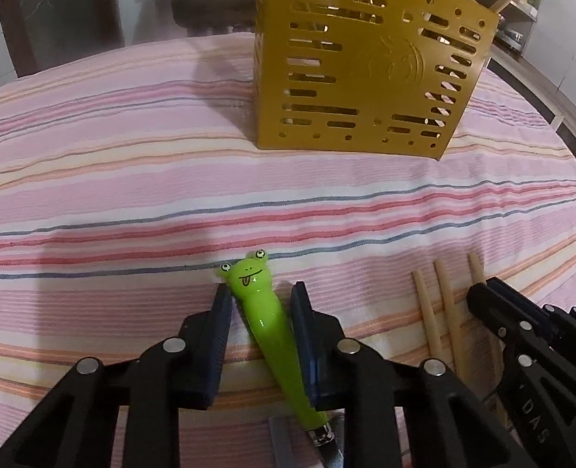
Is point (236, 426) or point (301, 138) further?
point (301, 138)

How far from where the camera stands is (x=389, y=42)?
12.8 centimetres

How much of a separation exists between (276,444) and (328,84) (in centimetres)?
18.2

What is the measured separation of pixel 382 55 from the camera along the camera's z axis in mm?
135

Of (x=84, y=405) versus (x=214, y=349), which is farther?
(x=214, y=349)

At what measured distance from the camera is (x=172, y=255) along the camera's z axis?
0.131m

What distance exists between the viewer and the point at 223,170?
0.165 m

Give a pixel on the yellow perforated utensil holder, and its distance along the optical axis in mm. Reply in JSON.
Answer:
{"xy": [367, 69], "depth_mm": 142}

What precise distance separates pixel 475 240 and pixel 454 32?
133 mm

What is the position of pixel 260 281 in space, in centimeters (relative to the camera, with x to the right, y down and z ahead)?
(-1.1, 2.0, 11.7)

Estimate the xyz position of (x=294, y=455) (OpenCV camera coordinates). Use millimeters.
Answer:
(5, 90, 92)

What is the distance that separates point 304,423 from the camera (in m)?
0.095

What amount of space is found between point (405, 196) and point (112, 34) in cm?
152.4

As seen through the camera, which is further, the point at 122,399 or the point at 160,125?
the point at 160,125

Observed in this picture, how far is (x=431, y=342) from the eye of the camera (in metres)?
0.123

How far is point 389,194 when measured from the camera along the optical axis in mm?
171

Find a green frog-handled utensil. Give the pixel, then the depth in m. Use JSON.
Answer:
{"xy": [267, 325], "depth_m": 0.109}

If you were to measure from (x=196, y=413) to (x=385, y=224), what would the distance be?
0.445ft

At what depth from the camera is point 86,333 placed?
103mm
